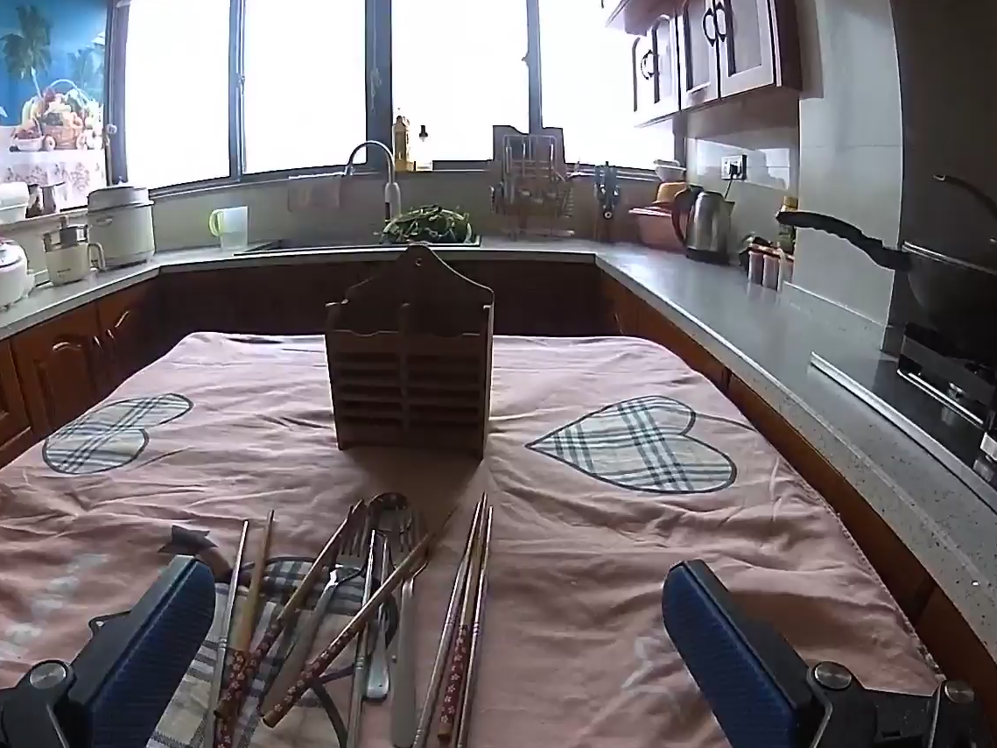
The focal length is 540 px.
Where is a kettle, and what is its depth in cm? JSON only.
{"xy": [698, 213], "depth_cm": 131.2}
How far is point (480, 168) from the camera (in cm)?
187.4
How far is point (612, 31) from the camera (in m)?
1.727
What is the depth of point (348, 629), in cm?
29.4
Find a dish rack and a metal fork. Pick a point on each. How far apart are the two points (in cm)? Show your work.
Dish rack: pixel (406, 335), depth ~ 43.8 cm
Metal fork: pixel (347, 564), depth ~ 35.0 cm
Gap across the image ~ 16.7 cm
Depth gap = 43.8 - 35.0 = 8.8 cm
Straight-line distance = sqrt(gap across the image**2 + depth gap**2) = sqrt(16.7**2 + 8.8**2) = 18.9 cm
